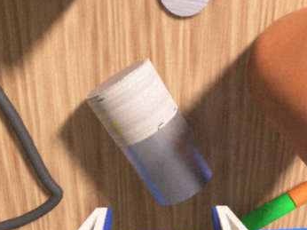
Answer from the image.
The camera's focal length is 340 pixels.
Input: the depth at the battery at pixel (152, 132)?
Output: About 14.1 cm.
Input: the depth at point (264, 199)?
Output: About 19.2 cm.
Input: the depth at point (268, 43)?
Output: About 14.4 cm.
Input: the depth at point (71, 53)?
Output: About 16.2 cm.
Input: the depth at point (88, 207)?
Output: About 18.3 cm.
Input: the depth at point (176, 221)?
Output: About 19.1 cm.
